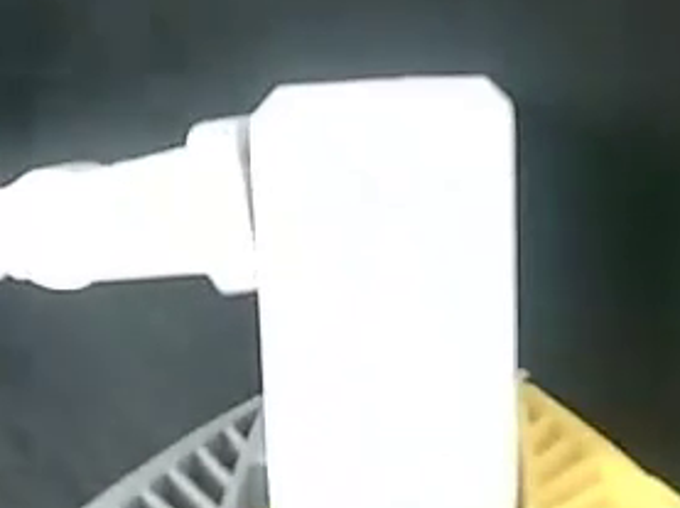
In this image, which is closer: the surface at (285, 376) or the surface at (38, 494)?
The nearer one is the surface at (285, 376).
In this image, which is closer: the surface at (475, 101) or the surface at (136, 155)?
The nearer one is the surface at (475, 101).
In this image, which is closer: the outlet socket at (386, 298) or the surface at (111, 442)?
The nearer one is the outlet socket at (386, 298).
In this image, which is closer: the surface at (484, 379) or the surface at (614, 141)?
The nearer one is the surface at (484, 379).
